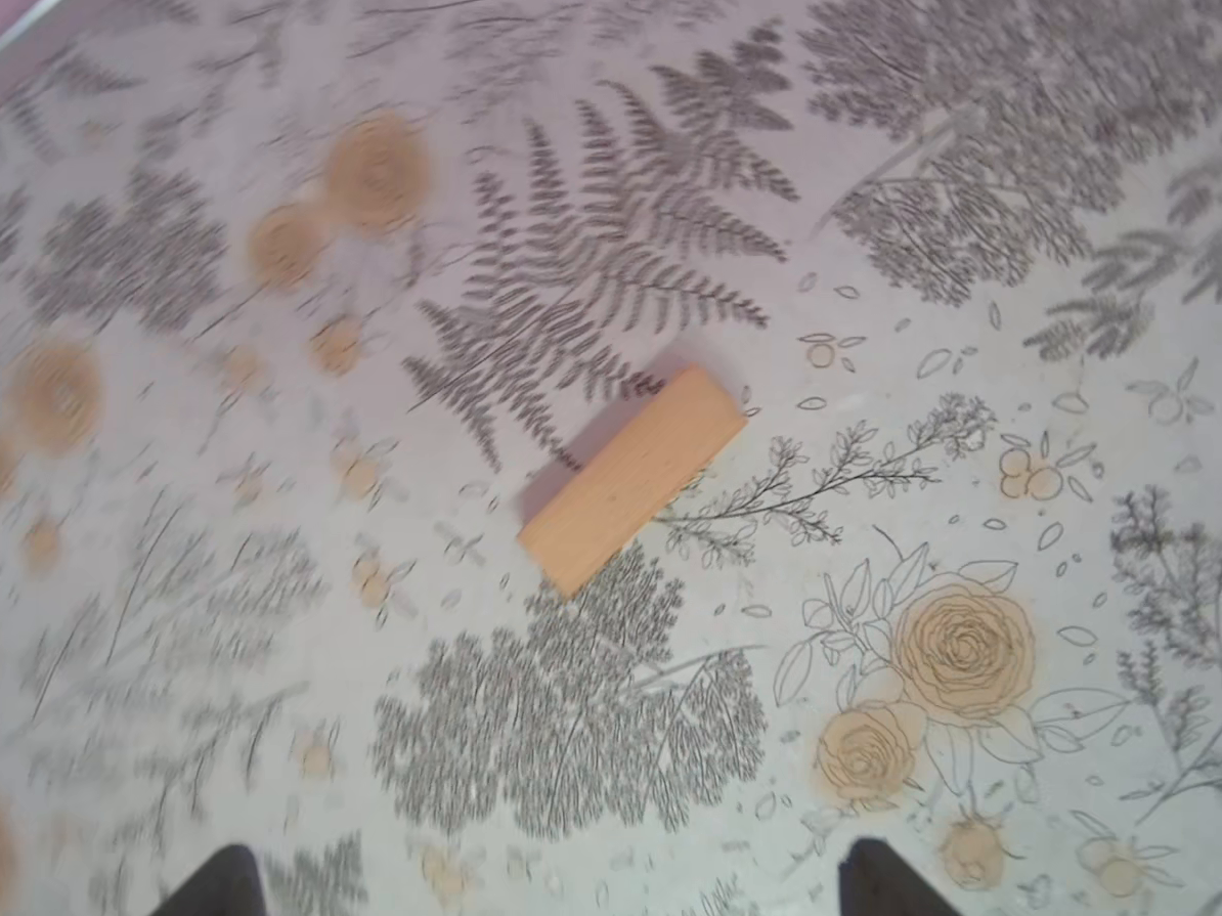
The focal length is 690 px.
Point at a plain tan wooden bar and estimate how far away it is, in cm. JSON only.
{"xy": [685, 425], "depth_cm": 20.6}
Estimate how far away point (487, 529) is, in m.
0.233
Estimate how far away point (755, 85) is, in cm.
21.7
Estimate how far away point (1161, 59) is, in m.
0.196
